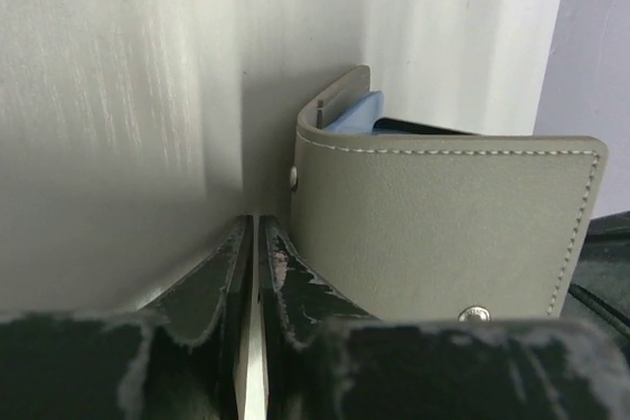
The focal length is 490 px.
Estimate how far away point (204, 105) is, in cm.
12.5
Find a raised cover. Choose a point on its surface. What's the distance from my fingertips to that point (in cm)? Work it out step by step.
Where the fingertips would meet: at (253, 224), depth ~ 14.9 cm
Raised cover: at (438, 224), depth ~ 12.3 cm
Ahead = object depth - fingertip depth = 12.3 - 14.9 = -2.6 cm
Right of the fingertips ~ 4.7 cm
Down from the fingertips ~ -0.3 cm
Distance = sqrt(ahead**2 + right**2 + down**2) = sqrt((-2.6)**2 + 4.7**2 + (-0.3)**2) = 5.4 cm
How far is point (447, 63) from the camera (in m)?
0.260
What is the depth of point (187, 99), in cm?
12.0
